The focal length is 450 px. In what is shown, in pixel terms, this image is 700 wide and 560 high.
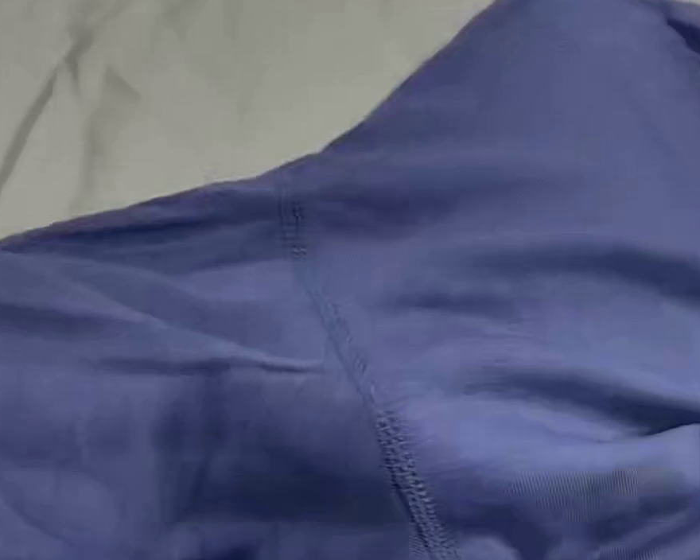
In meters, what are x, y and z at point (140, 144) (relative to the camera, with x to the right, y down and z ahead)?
(-0.062, -0.042, 0.125)

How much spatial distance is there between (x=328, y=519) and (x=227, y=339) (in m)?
0.048

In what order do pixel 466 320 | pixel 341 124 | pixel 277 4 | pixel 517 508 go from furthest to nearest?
pixel 277 4 > pixel 341 124 > pixel 466 320 > pixel 517 508

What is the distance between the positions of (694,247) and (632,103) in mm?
90

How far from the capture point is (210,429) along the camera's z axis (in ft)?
0.307

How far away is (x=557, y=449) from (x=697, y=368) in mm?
65

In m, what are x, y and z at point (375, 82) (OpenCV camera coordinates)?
(0.007, -0.069, 0.150)

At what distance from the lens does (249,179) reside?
12.3 centimetres

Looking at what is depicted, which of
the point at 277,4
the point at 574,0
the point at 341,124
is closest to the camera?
the point at 341,124

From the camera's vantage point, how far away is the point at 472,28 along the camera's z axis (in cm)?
18.2

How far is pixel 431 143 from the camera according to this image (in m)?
0.140

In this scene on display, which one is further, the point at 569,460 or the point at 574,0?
the point at 574,0

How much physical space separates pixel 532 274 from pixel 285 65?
0.352ft

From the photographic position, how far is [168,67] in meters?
0.142

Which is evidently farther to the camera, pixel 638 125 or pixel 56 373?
pixel 638 125

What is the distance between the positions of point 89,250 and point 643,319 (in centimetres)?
16.1

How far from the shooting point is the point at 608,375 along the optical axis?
0.104 m

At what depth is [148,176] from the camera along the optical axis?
12.0 centimetres

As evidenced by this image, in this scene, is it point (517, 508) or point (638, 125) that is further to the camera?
point (638, 125)

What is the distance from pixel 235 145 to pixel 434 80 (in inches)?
3.01

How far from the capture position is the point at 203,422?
94mm

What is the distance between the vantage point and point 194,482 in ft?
0.298

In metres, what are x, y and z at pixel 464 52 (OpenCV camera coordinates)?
(0.043, -0.095, 0.169)
